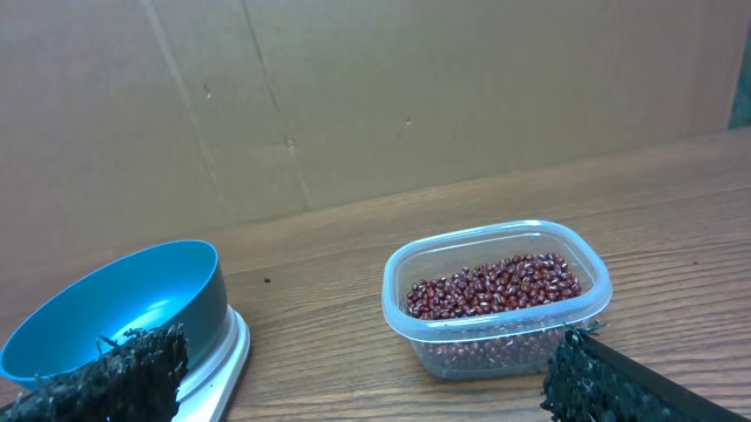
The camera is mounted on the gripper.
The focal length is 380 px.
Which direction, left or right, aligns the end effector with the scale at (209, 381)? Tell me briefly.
Should be left.
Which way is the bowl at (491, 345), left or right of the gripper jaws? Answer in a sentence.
I'd say right.
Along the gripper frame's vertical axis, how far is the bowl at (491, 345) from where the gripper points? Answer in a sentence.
You'd move 11.7cm down.
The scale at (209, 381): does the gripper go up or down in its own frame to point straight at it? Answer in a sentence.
You'd move down.
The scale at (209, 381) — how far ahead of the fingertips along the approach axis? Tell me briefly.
The scale at (209, 381): 15.3cm.
